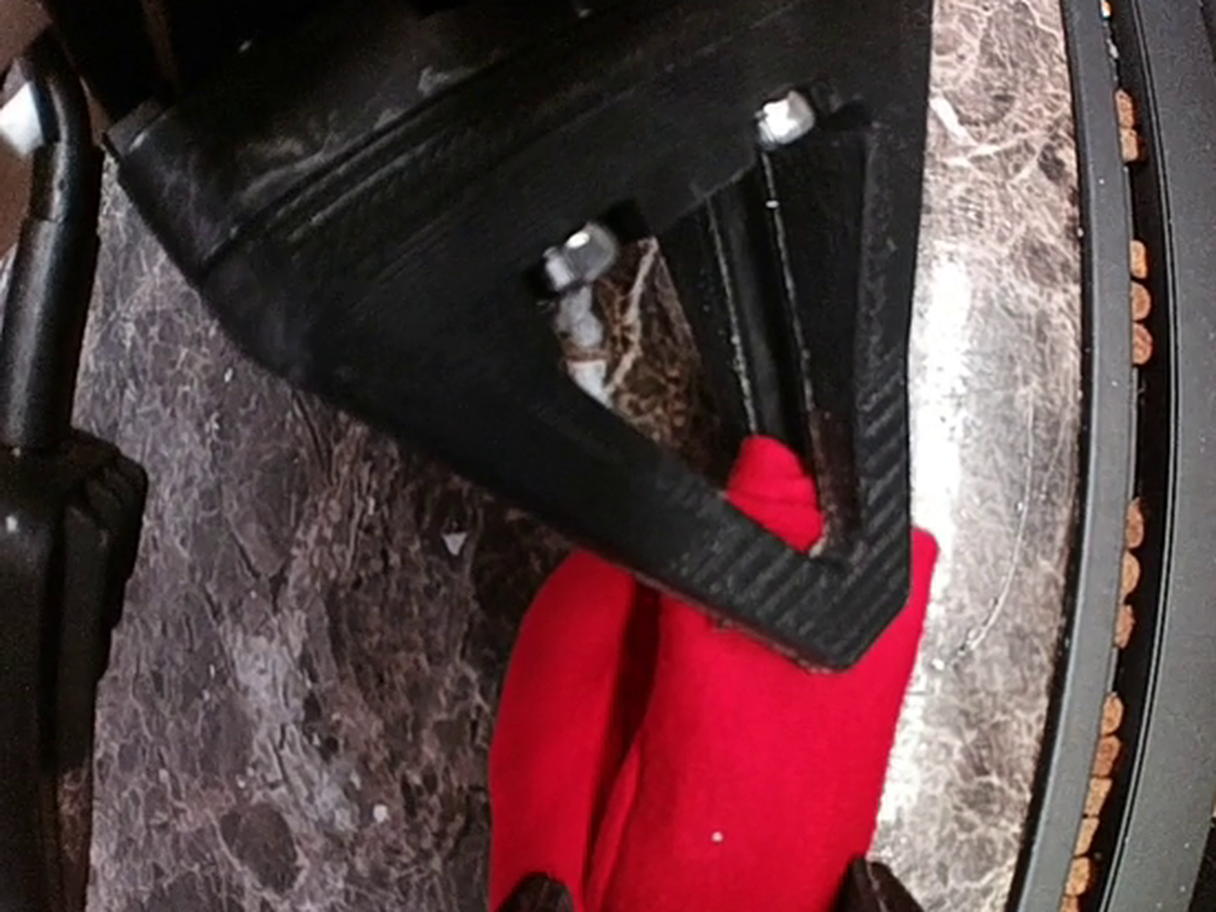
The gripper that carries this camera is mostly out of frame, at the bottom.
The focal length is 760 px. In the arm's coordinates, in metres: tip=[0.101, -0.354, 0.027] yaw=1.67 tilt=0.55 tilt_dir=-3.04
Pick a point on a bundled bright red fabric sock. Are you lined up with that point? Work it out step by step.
Bundled bright red fabric sock: at (685, 773)
Spot straight below the gripper: (704, 894)
Gap right in the picture ~ -0.002 m
Gap up in the picture ~ 0.018 m
Picture right, in the arm's axes = (cos(yaw), sin(yaw)) = (cos(1.67), sin(1.67)) = (-0.099, 0.995)
Picture up, in the arm's axes = (-sin(yaw), cos(yaw)) = (-0.995, -0.099)
Move = gap right * picture right + gap up * picture up = -0.002 * (-0.099, 0.995) + 0.018 * (-0.995, -0.099) = (-0.018, -0.004) m
Target = tip + move = (0.101, -0.354) + (-0.018, -0.004) = (0.083, -0.358) m
Distance to move = sqrt((-0.018)**2 + (-0.004)**2) = 0.018 m
Lined up (within 0.02 m)? 0.018 < 0.02, so yes
